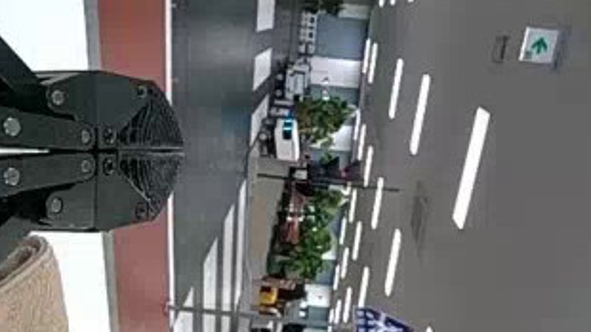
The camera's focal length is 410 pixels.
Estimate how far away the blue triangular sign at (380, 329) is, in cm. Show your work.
Actual size ≈ 44.6 cm
Edge pixels: (357, 329), (412, 329)
Size in pixels = 412 - 357 = 55 px
Depth = focal length · actual size / size in pixels = 410 · 44.6 / 55 = 332.5 cm
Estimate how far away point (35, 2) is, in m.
0.361
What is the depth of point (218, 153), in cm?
471.6
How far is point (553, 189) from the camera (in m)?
2.766
